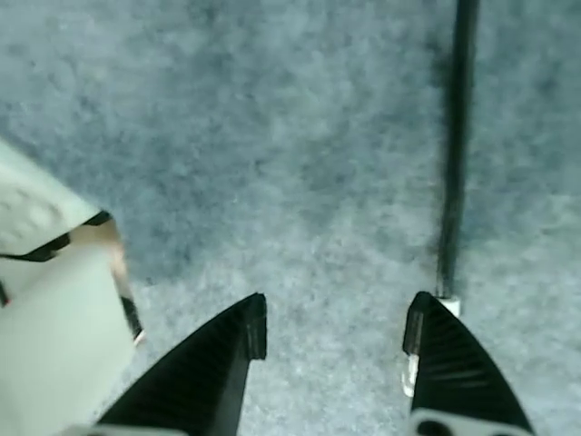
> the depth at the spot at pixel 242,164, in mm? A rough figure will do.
The depth is 130 millimetres.
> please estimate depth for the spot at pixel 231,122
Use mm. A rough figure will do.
I'd say 124 millimetres.
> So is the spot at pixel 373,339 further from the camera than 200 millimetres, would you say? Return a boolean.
False
